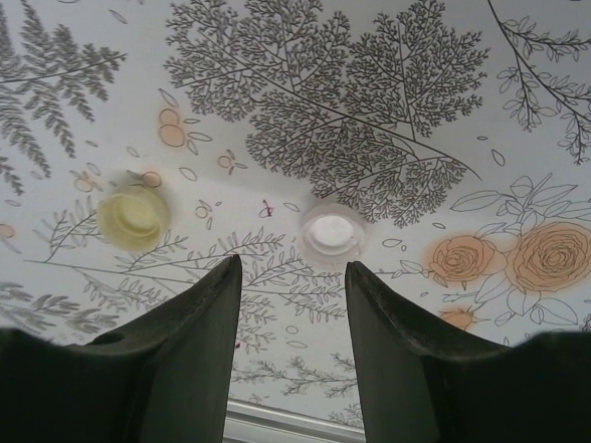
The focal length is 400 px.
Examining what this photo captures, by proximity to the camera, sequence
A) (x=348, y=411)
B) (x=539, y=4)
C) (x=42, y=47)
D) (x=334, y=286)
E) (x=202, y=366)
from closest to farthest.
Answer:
(x=202, y=366)
(x=539, y=4)
(x=42, y=47)
(x=334, y=286)
(x=348, y=411)

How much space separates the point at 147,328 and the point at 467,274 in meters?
0.155

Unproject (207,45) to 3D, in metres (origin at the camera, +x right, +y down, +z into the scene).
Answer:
(-0.033, -0.067, 0.148)

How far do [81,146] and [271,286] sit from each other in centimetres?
11.0

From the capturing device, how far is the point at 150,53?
0.498 feet

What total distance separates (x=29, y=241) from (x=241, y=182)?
0.120 metres

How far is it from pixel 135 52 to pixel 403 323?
0.140 m

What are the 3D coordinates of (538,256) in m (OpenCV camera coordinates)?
(0.111, 0.016, 0.180)

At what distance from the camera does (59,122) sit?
169 millimetres

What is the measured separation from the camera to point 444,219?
175mm

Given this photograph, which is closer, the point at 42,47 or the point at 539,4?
the point at 539,4

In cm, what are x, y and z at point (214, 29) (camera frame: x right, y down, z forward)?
(-3.0, -7.1, 14.5)

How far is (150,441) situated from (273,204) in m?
0.123

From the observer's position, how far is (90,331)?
0.231m

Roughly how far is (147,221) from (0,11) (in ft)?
0.324

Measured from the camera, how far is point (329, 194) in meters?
0.174

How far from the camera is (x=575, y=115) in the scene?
0.148m

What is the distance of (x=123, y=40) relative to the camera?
0.150m

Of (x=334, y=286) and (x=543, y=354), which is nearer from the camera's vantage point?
(x=543, y=354)

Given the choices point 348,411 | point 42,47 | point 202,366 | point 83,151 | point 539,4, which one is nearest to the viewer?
point 202,366

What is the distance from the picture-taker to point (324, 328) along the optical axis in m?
0.213

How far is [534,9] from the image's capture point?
0.133 m
